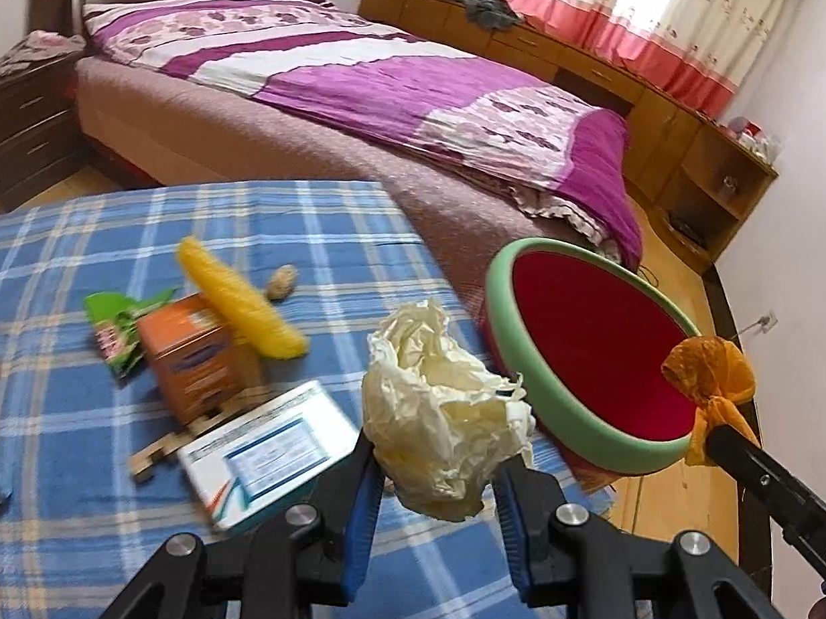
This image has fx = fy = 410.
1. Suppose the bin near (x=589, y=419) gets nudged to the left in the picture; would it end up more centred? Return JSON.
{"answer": "yes"}
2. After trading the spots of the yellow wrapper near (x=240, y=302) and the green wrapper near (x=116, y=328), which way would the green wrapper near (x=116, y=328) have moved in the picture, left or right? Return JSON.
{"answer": "right"}
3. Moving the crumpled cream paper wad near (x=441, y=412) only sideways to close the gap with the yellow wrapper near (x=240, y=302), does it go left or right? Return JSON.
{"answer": "left"}
